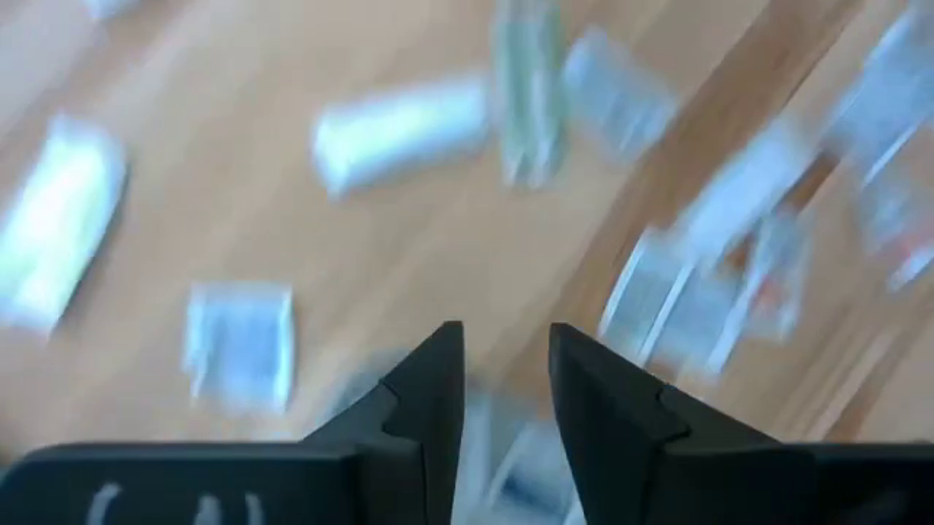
> If the image is rotated 180 degrees, which side of the long white wrapper located at <387, 133> does the small printed packet located at <238, 363> end up on: left or right?
Right
> Reading this image like a line of Arabic text, which would you reach first, the small printed packet located at <238, 363> or the long white wrapper located at <387, 133>?
The long white wrapper
